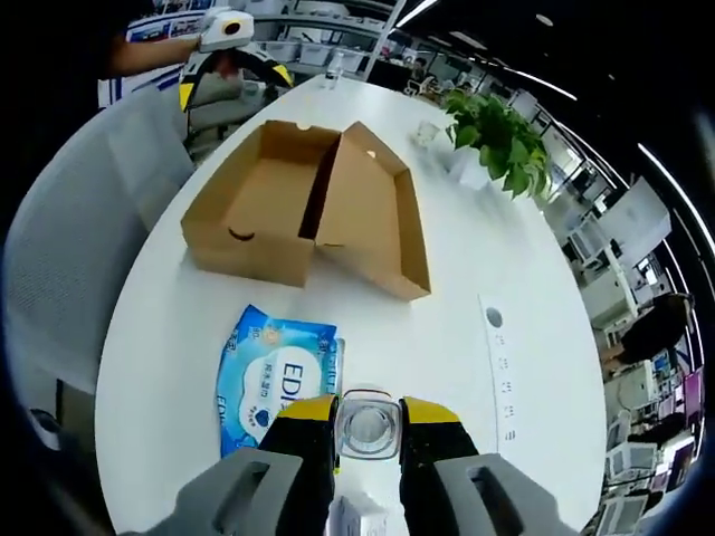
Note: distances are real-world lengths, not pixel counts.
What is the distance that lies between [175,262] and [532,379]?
0.619 meters

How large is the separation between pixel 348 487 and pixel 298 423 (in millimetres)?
204

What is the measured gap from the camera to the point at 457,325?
0.345 m

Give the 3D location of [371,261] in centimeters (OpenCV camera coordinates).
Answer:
(0.4, -2.5, 23.1)

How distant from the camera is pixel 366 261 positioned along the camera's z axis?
232 millimetres

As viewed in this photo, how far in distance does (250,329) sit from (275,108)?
726 mm

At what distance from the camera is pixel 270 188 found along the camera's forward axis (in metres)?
0.360

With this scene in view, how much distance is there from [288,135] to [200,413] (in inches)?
18.14

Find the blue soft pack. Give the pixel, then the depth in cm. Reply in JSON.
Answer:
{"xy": [274, 374], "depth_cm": 20.0}

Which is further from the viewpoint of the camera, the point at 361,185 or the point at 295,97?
the point at 295,97

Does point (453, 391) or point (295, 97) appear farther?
point (295, 97)

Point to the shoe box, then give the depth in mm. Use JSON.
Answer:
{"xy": [307, 212], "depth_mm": 355}

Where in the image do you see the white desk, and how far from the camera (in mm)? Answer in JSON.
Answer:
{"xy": [469, 335], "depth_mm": 343}

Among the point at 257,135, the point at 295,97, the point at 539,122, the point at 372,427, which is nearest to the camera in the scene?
the point at 372,427

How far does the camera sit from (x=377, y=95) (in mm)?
953

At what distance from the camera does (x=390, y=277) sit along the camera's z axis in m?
0.260

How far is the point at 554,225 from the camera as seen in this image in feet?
10.150

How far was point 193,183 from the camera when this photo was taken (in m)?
0.316

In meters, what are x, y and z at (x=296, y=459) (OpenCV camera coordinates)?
(-0.020, 0.049, 0.052)

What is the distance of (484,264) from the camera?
0.450 meters
